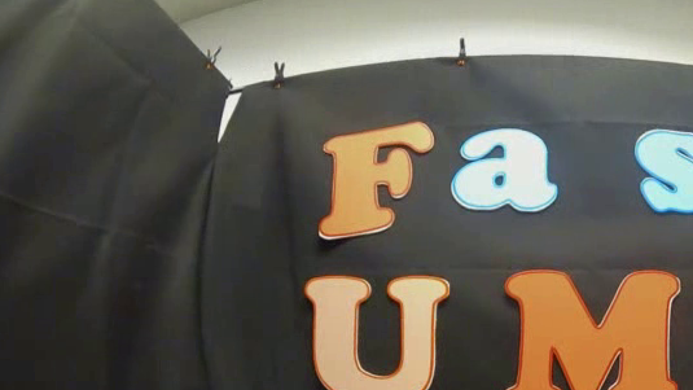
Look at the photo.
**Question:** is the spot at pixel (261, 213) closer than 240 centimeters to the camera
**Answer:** Yes

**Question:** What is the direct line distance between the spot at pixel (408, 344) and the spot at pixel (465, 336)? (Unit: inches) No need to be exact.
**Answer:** Roughly 5 inches

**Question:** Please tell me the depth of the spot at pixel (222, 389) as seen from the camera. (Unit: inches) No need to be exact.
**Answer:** Roughly 37 inches

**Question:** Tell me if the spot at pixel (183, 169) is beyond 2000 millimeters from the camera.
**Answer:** No

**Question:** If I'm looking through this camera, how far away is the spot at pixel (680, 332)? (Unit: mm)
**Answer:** Roughly 584 millimeters

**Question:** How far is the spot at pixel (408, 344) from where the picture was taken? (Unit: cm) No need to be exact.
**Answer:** Roughly 81 centimeters

